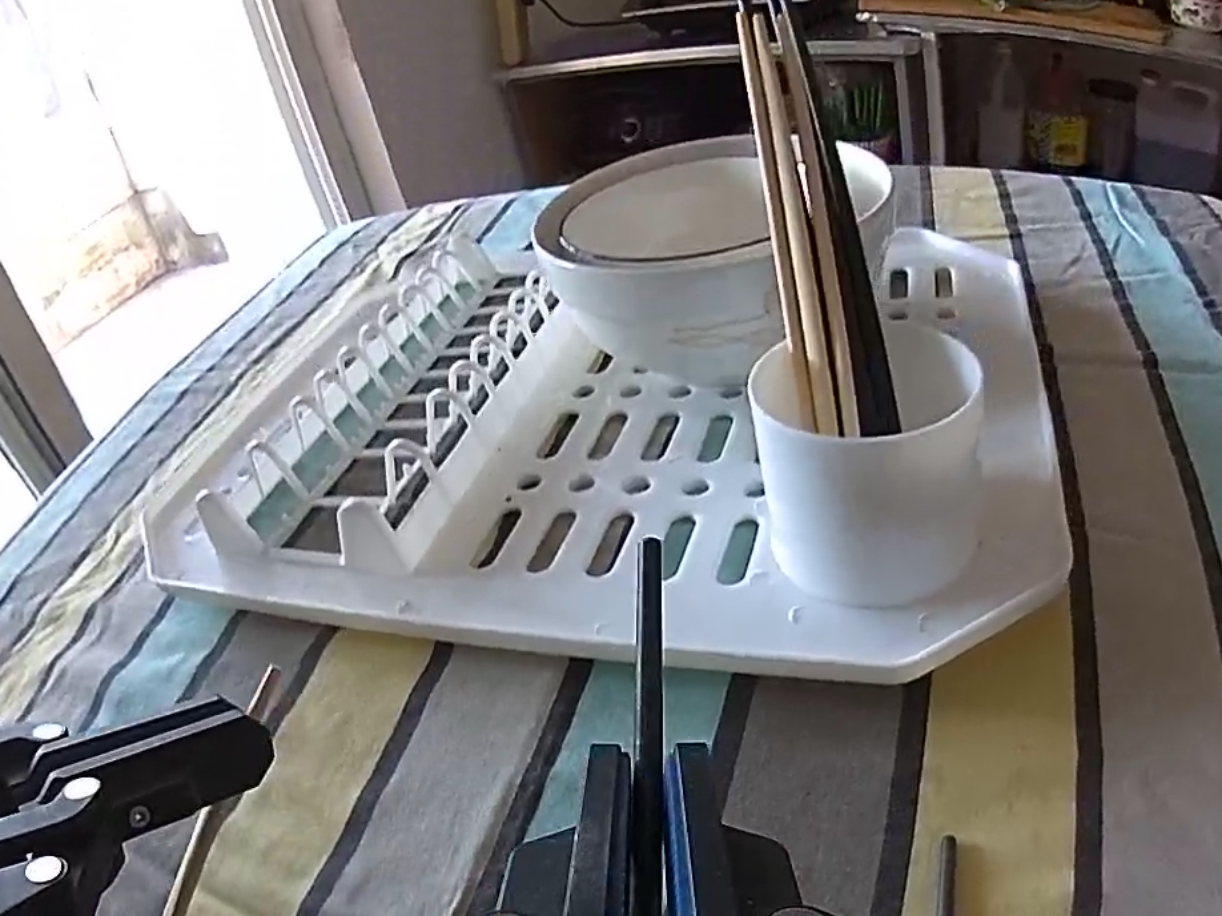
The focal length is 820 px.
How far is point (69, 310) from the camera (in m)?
2.85
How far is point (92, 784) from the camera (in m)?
0.13
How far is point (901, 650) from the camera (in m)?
0.22
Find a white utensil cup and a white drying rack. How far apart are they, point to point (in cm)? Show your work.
White utensil cup: at (876, 521), depth ≈ 21.3 cm
White drying rack: at (446, 467), depth ≈ 31.3 cm
Difference in the image plane ≈ 14.0 cm
Depth difference = 31.3 - 21.3 = 10.0 cm
Distance = √(difference in the image plane² + depth difference²) = √(14.0² + 10.0²) = 17.2 cm
